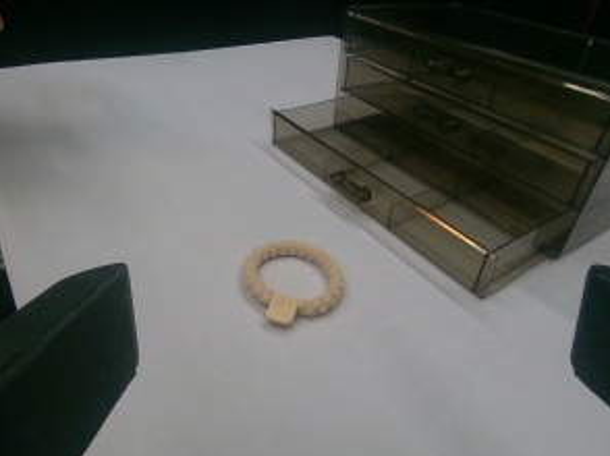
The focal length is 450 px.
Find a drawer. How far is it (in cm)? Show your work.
Pixel: (480, 222)
Edge pixels: (275, 116), (541, 260)
Apparent span = sqrt((541 - 275)^2 + (260 - 116)^2) = 302 px
Real span ≈ 22.3 cm
Distance = focal length * real span / apparent span = 450 * 22.3 / 302 = 33.2 cm
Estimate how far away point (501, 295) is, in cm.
25.5
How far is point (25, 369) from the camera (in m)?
0.059
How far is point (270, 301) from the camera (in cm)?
23.2
